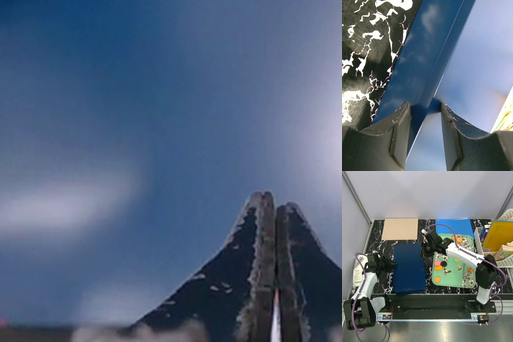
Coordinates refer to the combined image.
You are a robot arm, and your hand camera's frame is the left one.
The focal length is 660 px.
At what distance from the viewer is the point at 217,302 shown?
88 millimetres

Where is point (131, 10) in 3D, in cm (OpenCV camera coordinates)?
(-1.5, -6.3, 26.0)

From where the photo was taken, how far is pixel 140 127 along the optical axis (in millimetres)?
282

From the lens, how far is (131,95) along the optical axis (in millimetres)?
279

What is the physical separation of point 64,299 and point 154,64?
0.514 feet

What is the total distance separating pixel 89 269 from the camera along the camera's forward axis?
1.125 ft

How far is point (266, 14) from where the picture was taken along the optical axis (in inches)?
8.79

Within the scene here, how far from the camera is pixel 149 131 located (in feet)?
0.92

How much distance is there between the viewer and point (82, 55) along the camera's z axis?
287 millimetres

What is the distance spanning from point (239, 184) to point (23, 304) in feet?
0.60

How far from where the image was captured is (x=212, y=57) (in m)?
0.24

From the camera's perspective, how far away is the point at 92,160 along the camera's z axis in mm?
310

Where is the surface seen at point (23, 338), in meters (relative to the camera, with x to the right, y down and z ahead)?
(-0.007, 0.008, 0.036)

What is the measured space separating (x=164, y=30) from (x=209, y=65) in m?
0.02

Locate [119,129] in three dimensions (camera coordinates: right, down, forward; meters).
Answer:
(-0.022, -0.018, 0.291)

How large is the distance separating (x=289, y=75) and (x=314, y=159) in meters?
0.03

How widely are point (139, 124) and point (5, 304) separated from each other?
17.5 centimetres
